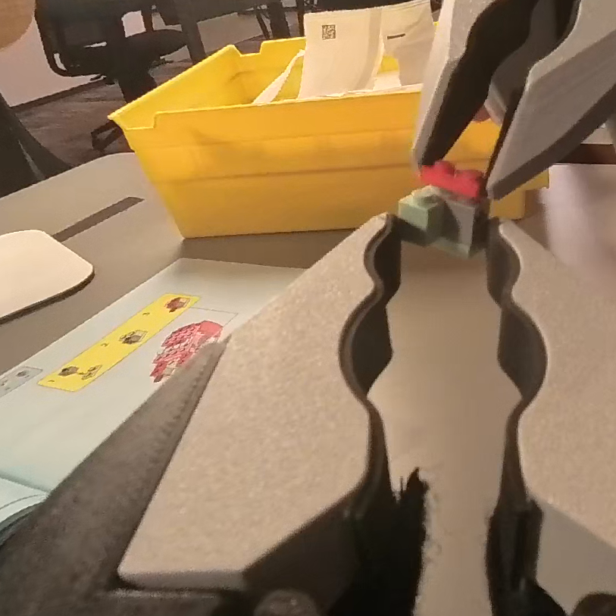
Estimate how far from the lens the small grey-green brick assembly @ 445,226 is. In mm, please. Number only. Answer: 138
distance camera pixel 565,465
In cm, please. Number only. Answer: 7.0
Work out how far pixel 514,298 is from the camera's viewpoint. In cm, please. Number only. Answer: 10.0
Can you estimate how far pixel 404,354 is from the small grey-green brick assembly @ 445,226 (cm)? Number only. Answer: 17.9
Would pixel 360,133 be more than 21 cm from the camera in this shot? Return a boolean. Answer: True
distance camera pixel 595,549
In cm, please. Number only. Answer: 6.2
